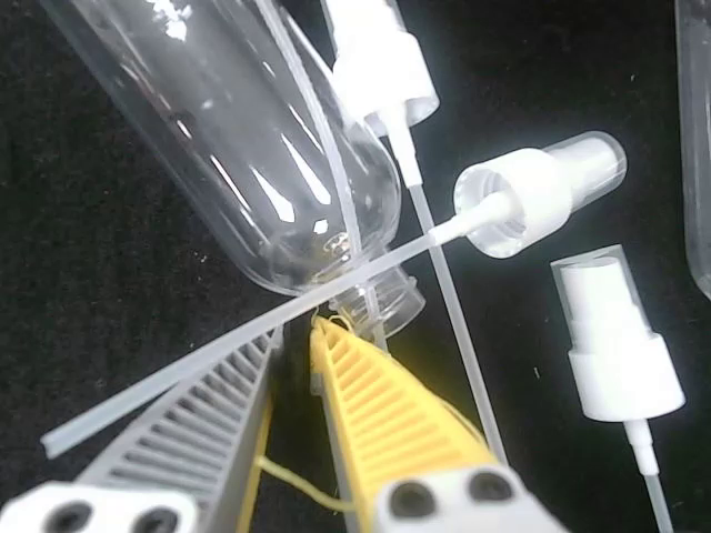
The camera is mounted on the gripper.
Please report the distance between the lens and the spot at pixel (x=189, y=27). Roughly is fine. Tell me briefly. Measured from the camera, the spot at pixel (x=189, y=27) is 10 cm away.
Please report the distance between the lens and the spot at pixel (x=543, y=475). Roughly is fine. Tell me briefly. Measured from the camera, the spot at pixel (x=543, y=475) is 14 cm away.
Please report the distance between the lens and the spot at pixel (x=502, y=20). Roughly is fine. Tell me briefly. Measured from the camera, the spot at pixel (x=502, y=20) is 15 cm away.
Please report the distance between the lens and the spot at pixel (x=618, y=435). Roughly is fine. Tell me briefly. Measured from the camera, the spot at pixel (x=618, y=435) is 14 cm away.
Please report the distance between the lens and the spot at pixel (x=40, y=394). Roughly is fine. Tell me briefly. Measured from the camera, the spot at pixel (x=40, y=394) is 13 cm away.
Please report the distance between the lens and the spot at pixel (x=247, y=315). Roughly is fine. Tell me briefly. Measured from the camera, the spot at pixel (x=247, y=315) is 14 cm away.
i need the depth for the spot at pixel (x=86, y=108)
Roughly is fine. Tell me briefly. In this image, the depth of the spot at pixel (x=86, y=108) is roughly 14 cm.
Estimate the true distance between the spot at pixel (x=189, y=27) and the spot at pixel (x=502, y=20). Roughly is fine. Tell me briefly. distance from the spot at pixel (x=189, y=27) to the spot at pixel (x=502, y=20) is roughly 9 cm
